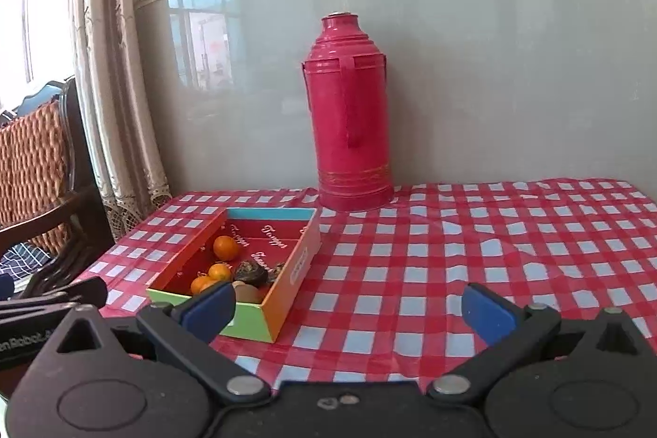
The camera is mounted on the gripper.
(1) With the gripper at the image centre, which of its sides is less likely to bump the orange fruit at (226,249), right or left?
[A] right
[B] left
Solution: [A]
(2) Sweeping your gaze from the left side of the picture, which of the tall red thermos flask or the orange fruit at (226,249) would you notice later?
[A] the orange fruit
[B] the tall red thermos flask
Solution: [B]
